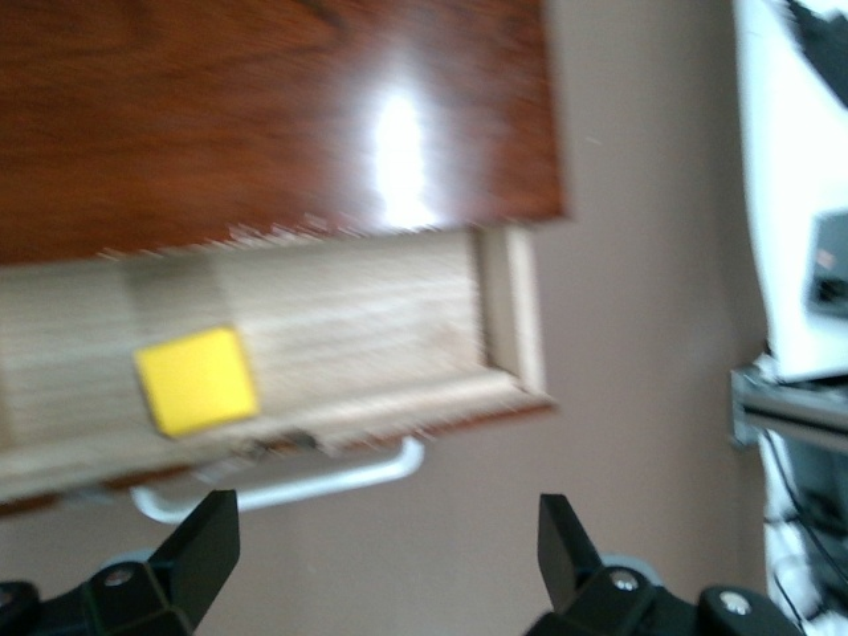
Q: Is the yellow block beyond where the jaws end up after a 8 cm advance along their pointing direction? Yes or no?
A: Yes
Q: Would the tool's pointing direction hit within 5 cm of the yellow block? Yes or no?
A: No
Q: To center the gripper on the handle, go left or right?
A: left
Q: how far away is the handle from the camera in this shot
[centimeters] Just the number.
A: 32.0
